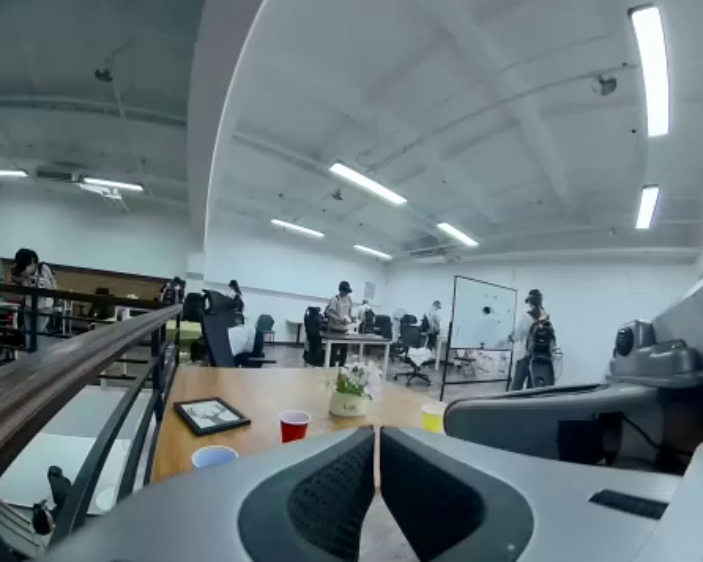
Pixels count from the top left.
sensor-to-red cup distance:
48 centimetres
